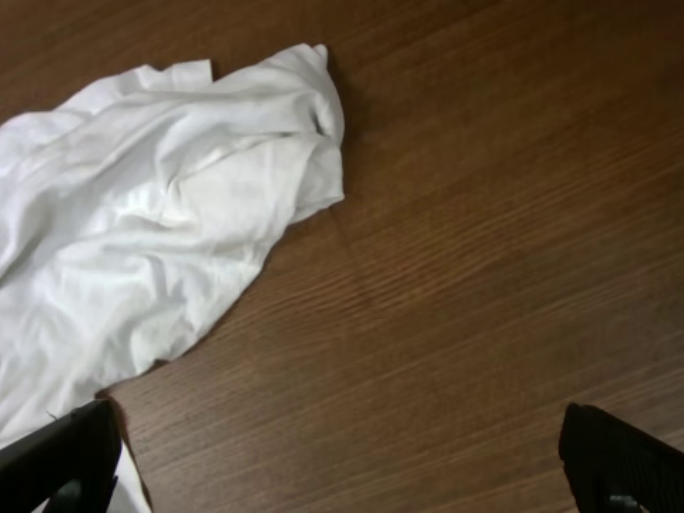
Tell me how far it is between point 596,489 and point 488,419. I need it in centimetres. 15.4 cm
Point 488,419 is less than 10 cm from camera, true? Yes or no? No
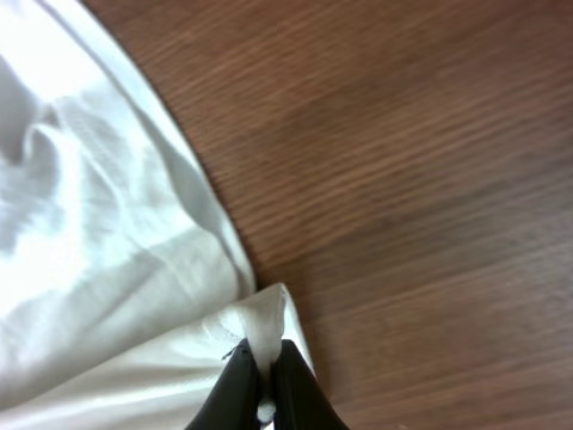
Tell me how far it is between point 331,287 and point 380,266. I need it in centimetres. 2.1 cm
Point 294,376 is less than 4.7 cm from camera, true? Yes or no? No
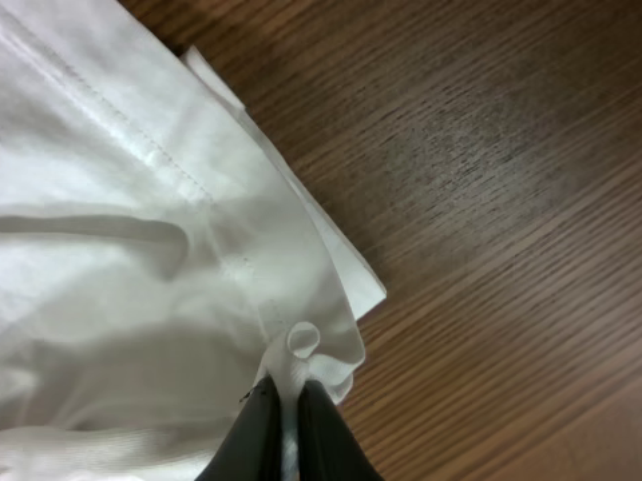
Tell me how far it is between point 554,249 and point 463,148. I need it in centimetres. 7.1 cm
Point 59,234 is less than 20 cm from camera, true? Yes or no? Yes
